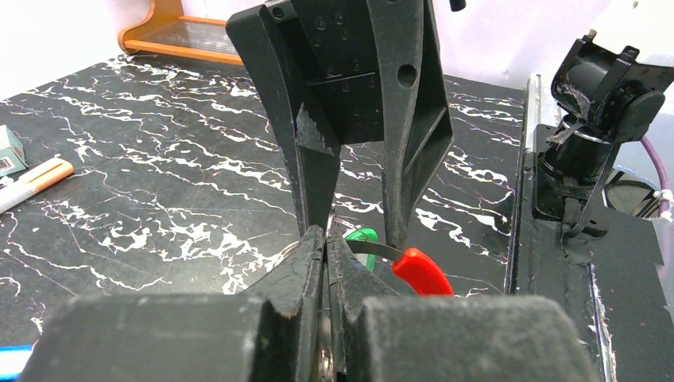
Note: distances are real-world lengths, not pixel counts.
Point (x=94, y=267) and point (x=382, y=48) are 29.9 centimeters apart.
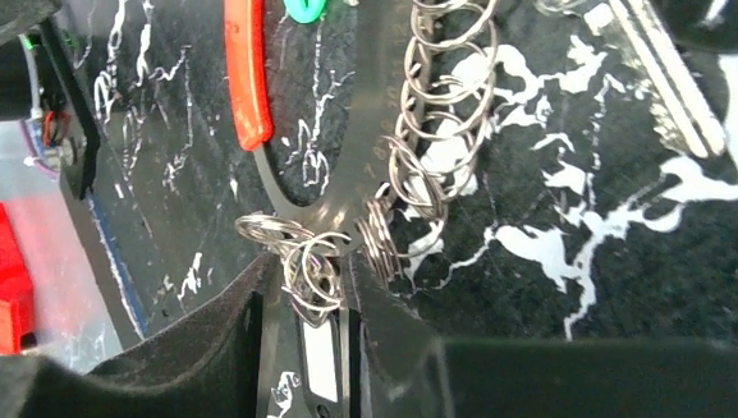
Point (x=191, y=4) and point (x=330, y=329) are 13.9 centimeters apart.
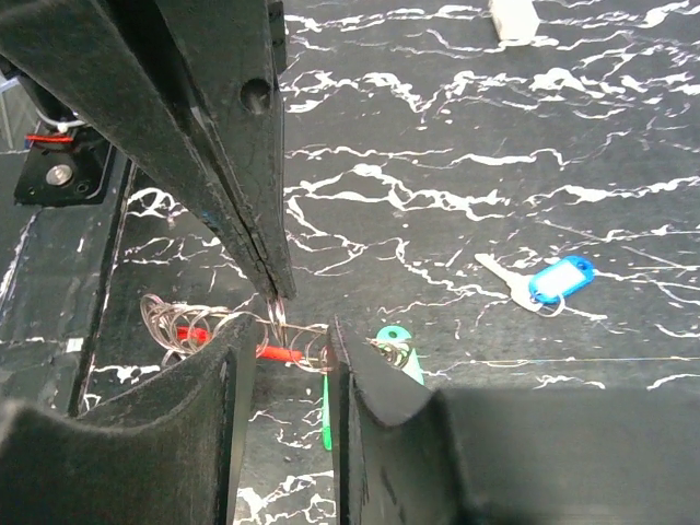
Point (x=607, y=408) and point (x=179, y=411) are 5.8 centimeters apart.
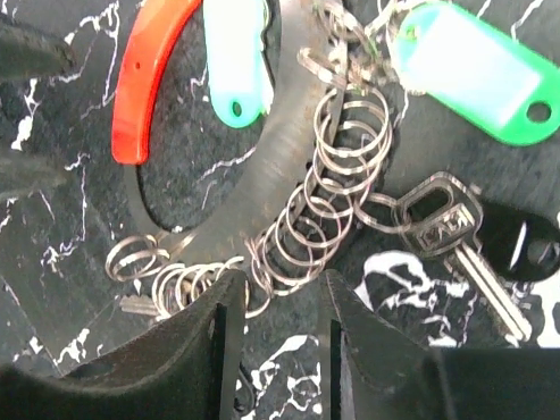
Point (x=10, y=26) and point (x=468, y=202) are 14.9 centimeters apart.
